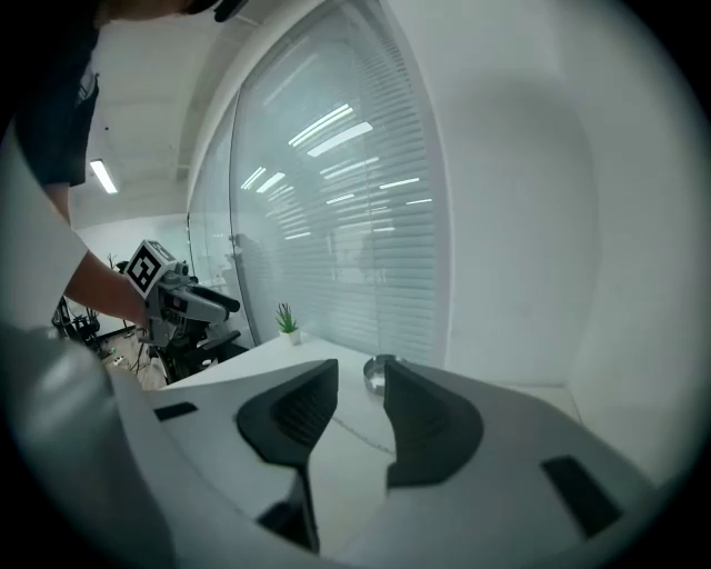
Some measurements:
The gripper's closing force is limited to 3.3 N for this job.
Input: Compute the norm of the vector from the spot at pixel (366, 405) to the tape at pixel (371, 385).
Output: 1.7 inches
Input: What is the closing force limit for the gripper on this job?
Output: The closing force limit is 3.3 N.
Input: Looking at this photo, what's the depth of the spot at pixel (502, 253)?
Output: 9.2 inches
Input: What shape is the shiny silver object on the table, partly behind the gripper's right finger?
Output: Round
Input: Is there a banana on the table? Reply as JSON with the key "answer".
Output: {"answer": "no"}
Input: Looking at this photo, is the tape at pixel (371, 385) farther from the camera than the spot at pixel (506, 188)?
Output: yep
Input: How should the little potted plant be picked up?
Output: Gently, by its pot
